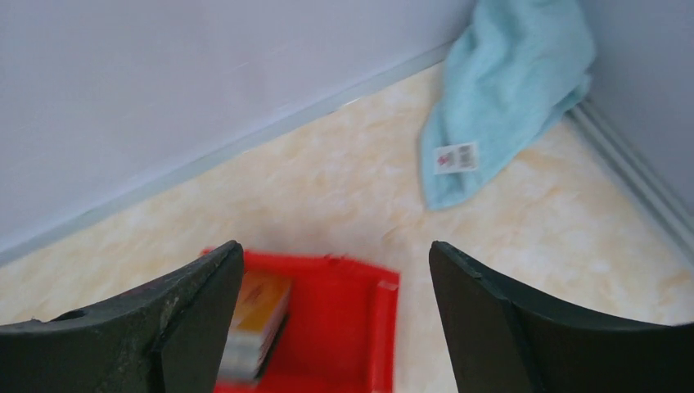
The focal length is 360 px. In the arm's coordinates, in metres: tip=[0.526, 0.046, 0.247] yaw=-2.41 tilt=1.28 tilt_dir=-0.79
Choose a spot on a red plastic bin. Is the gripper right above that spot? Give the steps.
Red plastic bin: pixel (333, 355)
Going straight down, the gripper lands at: (373, 304)
Error right in the picture ~ -0.041 m
Error up in the picture ~ -0.045 m
Picture right, in the arm's axes = (cos(yaw), sin(yaw)) = (cos(-2.41), sin(-2.41)) = (-0.744, -0.668)
Picture up, in the arm's axes = (-sin(yaw), cos(yaw)) = (0.668, -0.744)
Move = error right * picture right + error up * picture up = -0.041 * (-0.744, -0.668) + (-0.045) * (0.668, -0.744) = (0.000, 0.061) m
New position = tip + move = (0.526, 0.046) + (0.000, 0.061) = (0.526, 0.107) m
Length of the move = sqrt(0.000**2 + 0.061**2) = 0.061 m
Lined up (within 0.02 m)? 0.061 >= 0.02, so no
